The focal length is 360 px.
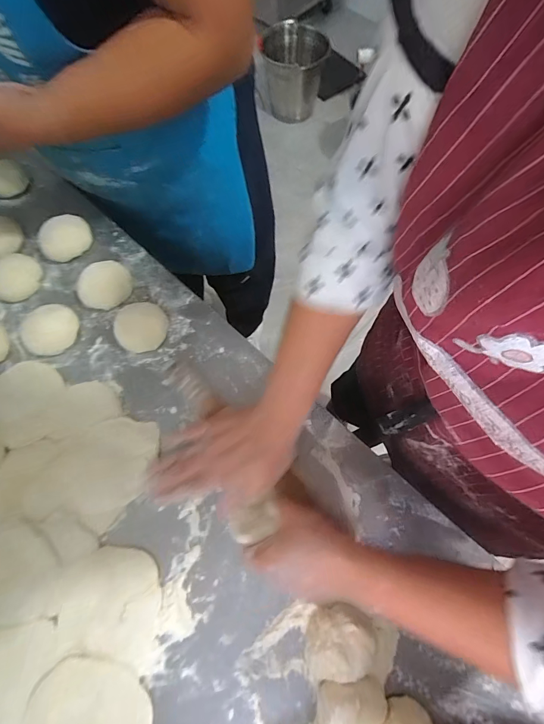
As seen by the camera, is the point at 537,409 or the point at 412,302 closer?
the point at 537,409

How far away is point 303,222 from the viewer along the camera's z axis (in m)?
1.633

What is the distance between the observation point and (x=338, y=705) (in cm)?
30.5

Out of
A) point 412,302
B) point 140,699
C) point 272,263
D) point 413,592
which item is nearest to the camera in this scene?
point 412,302

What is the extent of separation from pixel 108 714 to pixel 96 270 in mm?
481

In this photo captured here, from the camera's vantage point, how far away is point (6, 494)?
1.293ft

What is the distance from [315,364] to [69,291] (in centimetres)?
37.1

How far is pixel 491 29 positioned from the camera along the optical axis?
136 millimetres

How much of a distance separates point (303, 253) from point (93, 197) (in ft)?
1.515

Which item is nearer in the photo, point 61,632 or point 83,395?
point 61,632

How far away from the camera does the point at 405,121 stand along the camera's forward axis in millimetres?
195

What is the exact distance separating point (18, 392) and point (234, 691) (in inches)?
16.04

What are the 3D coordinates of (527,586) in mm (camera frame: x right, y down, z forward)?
(160, 141, 222)

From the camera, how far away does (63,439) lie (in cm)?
41.4

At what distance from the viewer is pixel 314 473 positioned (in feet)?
1.359

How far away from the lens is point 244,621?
0.356 metres

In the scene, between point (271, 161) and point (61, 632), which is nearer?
point (61, 632)

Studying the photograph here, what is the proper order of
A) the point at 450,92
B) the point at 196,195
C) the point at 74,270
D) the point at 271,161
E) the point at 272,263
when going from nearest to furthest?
1. the point at 450,92
2. the point at 74,270
3. the point at 196,195
4. the point at 272,263
5. the point at 271,161

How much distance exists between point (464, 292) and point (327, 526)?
219 millimetres

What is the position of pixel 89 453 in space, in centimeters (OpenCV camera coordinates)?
(-20.7, 10.4, 40.4)

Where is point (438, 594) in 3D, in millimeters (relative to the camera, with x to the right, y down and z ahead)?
(113, 157, 240)

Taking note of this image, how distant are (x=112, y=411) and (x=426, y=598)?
0.366 m

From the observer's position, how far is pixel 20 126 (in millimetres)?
348
